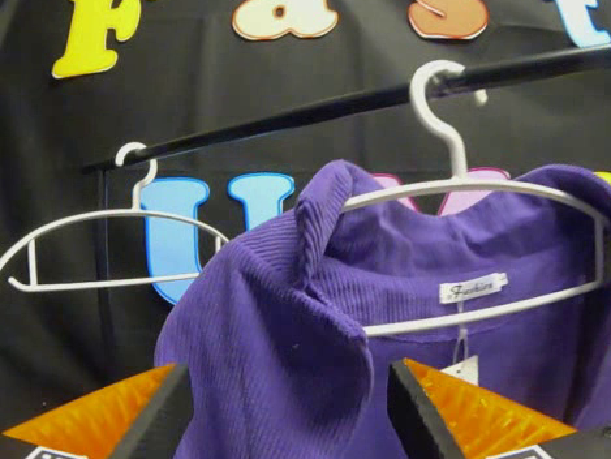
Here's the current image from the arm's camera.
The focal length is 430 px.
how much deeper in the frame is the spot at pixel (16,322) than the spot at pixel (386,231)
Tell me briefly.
That's about 53.3 cm.
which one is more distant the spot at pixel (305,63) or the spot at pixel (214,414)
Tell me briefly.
I think the spot at pixel (305,63).
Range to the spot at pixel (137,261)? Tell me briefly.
It's about 80.8 cm away.
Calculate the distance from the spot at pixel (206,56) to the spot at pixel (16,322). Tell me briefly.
Straight line: 84.7 cm.
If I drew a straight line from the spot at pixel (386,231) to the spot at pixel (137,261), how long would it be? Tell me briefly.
It comes to 66.9 cm.
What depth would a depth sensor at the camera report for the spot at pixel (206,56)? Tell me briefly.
The depth is 81.2 cm.
